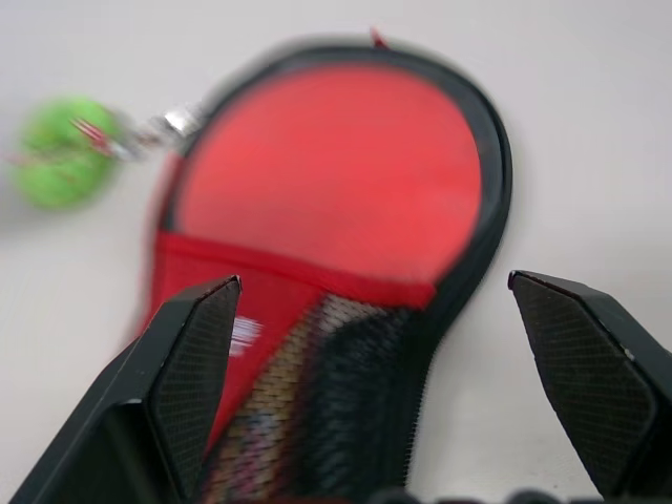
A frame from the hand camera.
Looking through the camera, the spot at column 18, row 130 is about 256 mm away.
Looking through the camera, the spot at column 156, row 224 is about 212 mm away.
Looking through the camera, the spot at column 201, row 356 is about 76 mm away.
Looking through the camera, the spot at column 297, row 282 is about 179 mm away.
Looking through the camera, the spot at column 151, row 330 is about 69 mm away.
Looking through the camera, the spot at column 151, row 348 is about 65 mm away.
